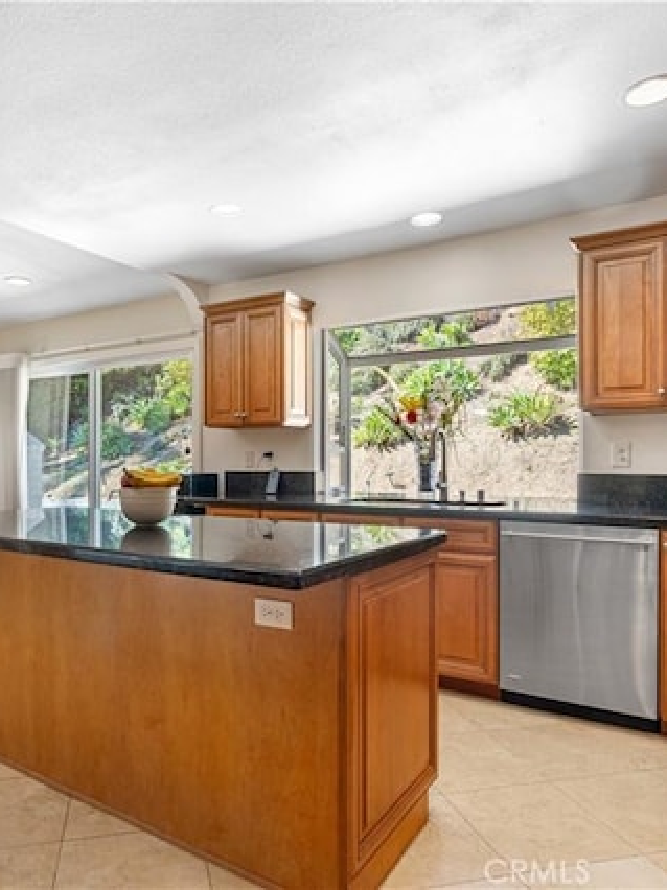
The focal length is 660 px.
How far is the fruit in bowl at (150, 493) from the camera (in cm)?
240.4
